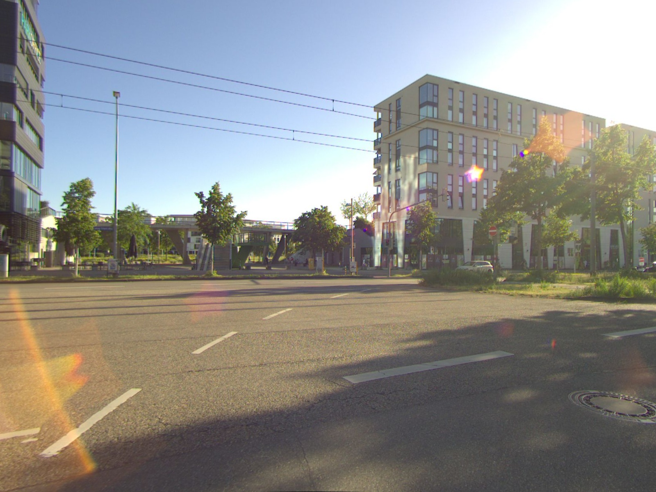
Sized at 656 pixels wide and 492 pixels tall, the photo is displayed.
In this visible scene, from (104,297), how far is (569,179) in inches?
1070

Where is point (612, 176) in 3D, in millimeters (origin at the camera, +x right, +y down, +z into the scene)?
(20448, -4796, 29638)

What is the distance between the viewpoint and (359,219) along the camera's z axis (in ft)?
231

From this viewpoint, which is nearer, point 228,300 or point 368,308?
point 368,308

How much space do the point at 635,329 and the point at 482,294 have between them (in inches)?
226

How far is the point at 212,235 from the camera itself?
27.8m

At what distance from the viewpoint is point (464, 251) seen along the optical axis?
57.5m

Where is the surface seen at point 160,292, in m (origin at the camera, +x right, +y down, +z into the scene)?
(-5.44, 1.44, 12.94)

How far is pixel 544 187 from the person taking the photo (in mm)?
26377

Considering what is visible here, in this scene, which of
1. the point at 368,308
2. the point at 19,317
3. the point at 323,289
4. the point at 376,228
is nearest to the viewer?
the point at 19,317

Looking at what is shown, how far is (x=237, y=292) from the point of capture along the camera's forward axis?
13282 millimetres

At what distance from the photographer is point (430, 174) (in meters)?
55.2

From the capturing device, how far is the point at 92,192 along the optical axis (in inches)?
993

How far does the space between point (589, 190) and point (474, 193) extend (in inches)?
1164

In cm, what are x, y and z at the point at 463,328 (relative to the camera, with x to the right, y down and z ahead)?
(260, 152, 780)

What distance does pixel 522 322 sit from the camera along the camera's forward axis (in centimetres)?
848

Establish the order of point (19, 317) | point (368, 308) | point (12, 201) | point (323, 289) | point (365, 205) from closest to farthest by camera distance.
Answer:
point (19, 317) → point (368, 308) → point (323, 289) → point (12, 201) → point (365, 205)

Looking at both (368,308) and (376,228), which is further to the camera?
(376,228)

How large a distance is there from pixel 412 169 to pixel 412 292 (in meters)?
45.0

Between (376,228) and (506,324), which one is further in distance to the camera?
(376,228)

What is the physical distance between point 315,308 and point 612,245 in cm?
8218

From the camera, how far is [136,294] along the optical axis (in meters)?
12.1

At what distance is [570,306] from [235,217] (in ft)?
72.6
